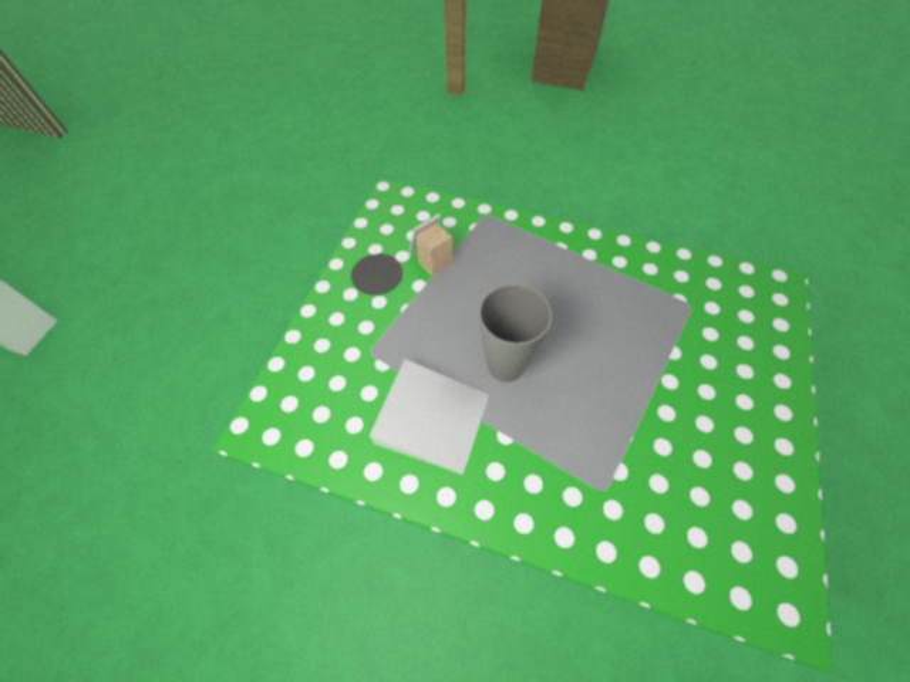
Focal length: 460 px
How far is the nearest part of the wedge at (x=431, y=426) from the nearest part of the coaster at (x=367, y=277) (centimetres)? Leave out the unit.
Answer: 15.1
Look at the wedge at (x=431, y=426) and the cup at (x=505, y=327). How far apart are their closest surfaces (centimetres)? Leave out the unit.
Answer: 2.7
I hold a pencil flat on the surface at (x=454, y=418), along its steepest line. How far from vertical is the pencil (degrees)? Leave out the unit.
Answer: 75
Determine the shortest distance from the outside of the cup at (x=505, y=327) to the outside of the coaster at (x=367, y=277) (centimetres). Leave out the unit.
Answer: 20.2
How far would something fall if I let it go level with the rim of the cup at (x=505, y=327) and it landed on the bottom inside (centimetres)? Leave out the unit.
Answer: 14.0
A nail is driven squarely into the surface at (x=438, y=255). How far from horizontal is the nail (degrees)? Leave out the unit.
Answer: 0
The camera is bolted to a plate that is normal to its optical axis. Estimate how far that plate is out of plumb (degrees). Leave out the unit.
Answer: 59
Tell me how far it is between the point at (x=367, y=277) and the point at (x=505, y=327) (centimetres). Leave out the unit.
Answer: 26.7
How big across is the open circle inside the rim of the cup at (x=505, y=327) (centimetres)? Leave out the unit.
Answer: 8.7
